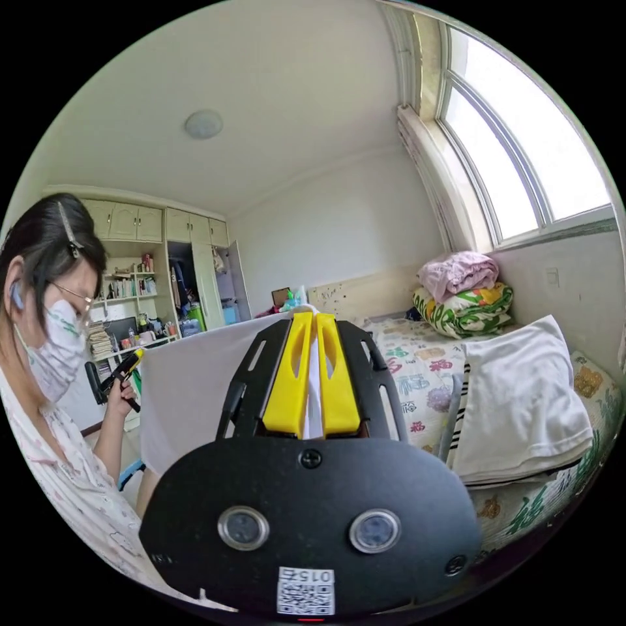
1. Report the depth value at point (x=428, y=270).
It's about 176.3 cm away.
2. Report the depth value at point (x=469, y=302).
It's about 124.7 cm away.
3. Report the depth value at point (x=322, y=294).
It's about 350.2 cm away.
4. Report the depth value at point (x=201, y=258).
It's about 346.9 cm away.
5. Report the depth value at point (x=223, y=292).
It's about 418.2 cm away.
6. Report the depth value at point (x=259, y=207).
It's about 370.1 cm away.
